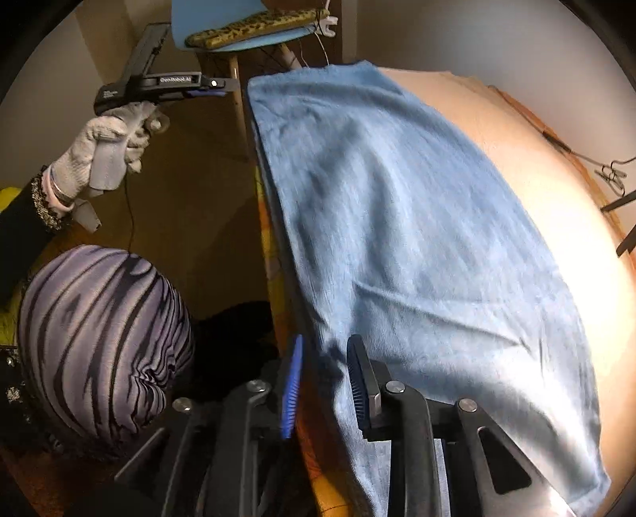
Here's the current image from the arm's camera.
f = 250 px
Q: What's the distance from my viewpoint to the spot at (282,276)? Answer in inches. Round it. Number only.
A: 7
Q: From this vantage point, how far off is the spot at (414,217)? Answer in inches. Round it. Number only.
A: 7
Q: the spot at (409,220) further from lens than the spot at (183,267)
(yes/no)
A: no
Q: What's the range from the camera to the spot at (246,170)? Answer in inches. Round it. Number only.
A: 31
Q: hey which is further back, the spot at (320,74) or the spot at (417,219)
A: spot at (320,74)
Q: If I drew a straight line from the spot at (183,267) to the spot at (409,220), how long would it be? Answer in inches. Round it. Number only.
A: 26
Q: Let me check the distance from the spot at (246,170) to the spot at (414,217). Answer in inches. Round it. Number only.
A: 30
